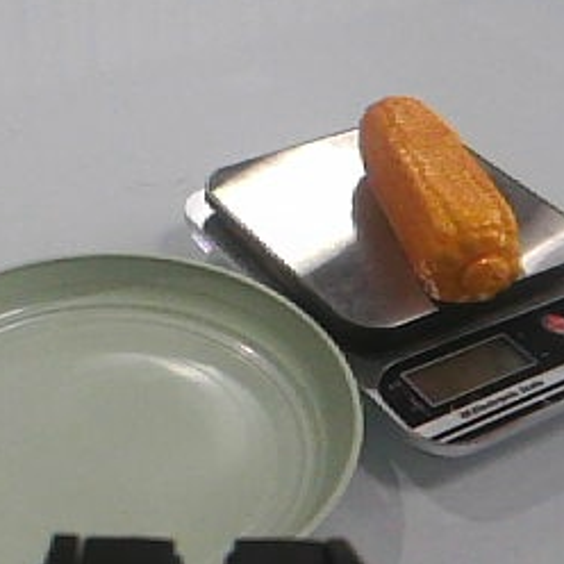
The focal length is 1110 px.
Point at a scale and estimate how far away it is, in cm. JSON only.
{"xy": [460, 371], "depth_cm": 44.7}
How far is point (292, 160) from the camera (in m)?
0.545
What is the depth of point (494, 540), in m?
0.414
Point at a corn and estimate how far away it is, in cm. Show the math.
Position in the image: (455, 224)
Edges: (389, 223), (485, 171)
Span in pixels = √((485 - 389)² + (223 - 171)²) = 109 px
True span ≈ 4.4 cm
Depth = focal length × true span / span in pixels = 1110 × 4.4 / 109 = 44.8 cm
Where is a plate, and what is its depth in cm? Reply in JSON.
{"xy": [105, 394], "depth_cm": 46.0}
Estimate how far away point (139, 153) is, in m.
0.630
